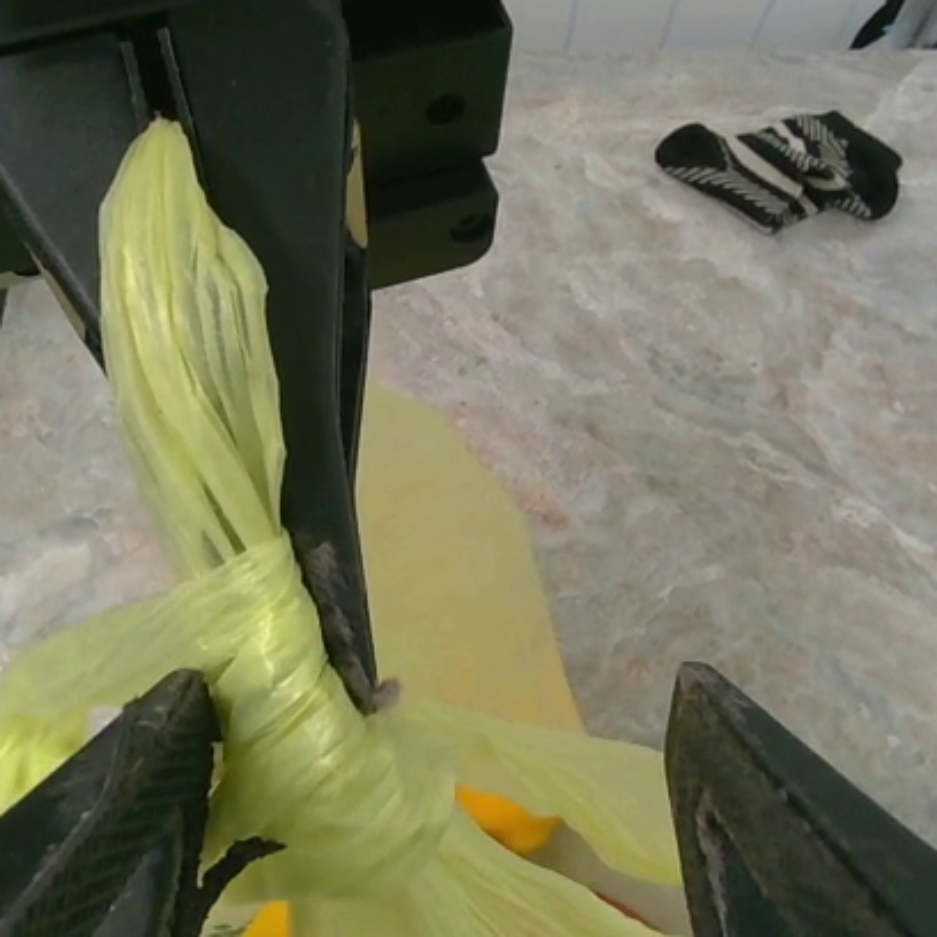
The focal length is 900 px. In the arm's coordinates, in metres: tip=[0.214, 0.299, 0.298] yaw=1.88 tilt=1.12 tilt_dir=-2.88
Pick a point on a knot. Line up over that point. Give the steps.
Knot: pixel (283, 719)
Where the gripper would land: (437, 732)
Error right in the picture ≈ -0.016 m
Error up in the picture ≈ -0.002 m
Picture right, in the arm's axes = (cos(yaw), sin(yaw)) = (cos(1.88), sin(1.88)) = (-0.304, 0.953)
Picture up, in the arm's axes = (-sin(yaw), cos(yaw)) = (-0.953, -0.304)
Move = error right × picture right + error up × picture up = -0.016 × (-0.304, 0.953) + (-0.002) × (-0.953, -0.304) = (0.007, -0.015) m
Goal = tip + move = (0.214, 0.299) + (0.007, -0.015) = (0.221, 0.284) m
Length of the move = √(0.007² + (-0.015)²) = 0.017 m
Lined up already (within 0.02 m)? 0.017 < 0.02, so yes
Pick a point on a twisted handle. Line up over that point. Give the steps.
Twisted handle: pixel (194, 364)
Where the gripper would land: (437, 732)
Error right in the picture ≈ -0.027 m
Error up in the picture ≈ 0.025 m
Picture right, in the arm's axes = (cos(yaw), sin(yaw)) = (cos(1.88), sin(1.88)) = (-0.304, 0.953)
Picture up, in the arm's axes = (-sin(yaw), cos(yaw)) = (-0.953, -0.304)
Move = error right × picture right + error up × picture up = -0.027 × (-0.304, 0.953) + 0.025 × (-0.953, -0.304) = (-0.016, -0.033) m
Goal = tip + move = (0.214, 0.299) + (-0.016, -0.033) = (0.198, 0.266) m
Length of the move = √((-0.016)² + (-0.033)²) = 0.037 m
Lined up already (within 0.02 m)? 0.037 ≥ 0.02, so no
